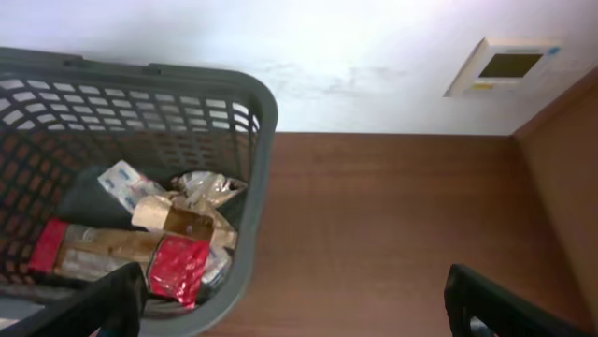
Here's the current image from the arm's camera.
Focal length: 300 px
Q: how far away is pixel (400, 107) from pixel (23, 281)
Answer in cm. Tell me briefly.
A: Measured point to point, pixel (23, 281) and pixel (400, 107) are 72.0 centimeters apart.
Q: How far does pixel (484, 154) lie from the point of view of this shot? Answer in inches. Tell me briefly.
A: Measured from the camera, pixel (484, 154) is 27.1 inches away.
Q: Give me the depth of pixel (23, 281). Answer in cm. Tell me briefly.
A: Pixel (23, 281) lies at roughly 46.5 centimeters from the camera.
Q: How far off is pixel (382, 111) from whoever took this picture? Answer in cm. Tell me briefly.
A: The z-distance from the camera to pixel (382, 111) is 63.5 centimeters.
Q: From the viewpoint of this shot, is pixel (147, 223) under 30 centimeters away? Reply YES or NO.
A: NO
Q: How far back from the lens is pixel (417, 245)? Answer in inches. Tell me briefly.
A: The camera sees pixel (417, 245) at a depth of 22.8 inches.
